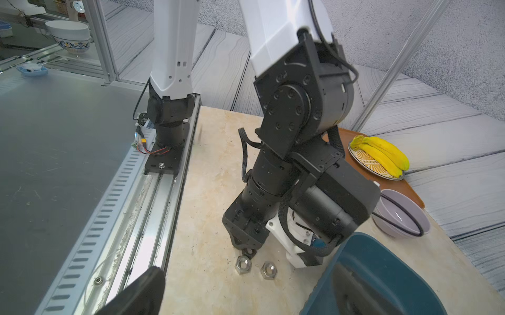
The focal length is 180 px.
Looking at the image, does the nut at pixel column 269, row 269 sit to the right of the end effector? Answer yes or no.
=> yes
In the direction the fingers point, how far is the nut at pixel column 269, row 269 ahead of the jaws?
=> The nut at pixel column 269, row 269 lies ahead of the gripper tips, along the gripper axis, by 13.6 cm.
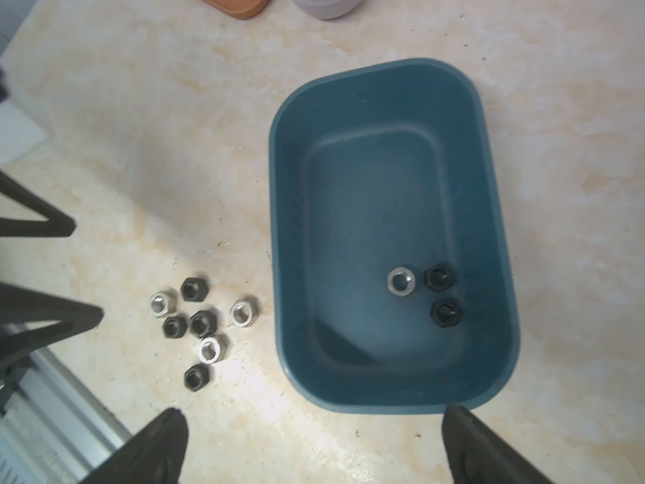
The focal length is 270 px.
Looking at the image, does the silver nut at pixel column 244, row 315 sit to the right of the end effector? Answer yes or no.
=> no
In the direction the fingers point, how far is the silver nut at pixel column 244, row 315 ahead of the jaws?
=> The silver nut at pixel column 244, row 315 lies ahead of the gripper tips, along the gripper axis, by 16.0 cm.
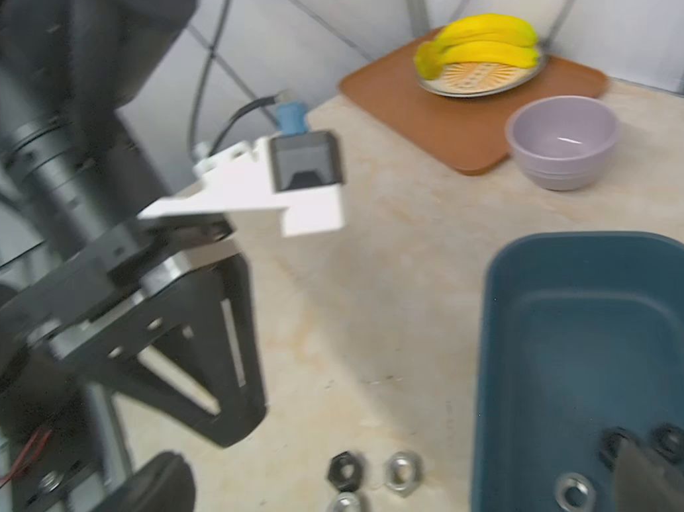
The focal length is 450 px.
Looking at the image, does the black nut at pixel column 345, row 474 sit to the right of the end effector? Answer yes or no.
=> no
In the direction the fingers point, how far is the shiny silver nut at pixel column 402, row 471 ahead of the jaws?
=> The shiny silver nut at pixel column 402, row 471 lies ahead of the gripper tips, along the gripper axis, by 14.7 cm.
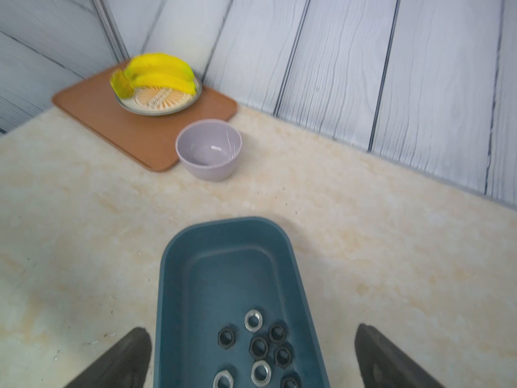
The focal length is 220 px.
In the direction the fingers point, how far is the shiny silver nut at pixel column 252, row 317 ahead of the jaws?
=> The shiny silver nut at pixel column 252, row 317 lies ahead of the gripper tips, along the gripper axis, by 13.6 cm.
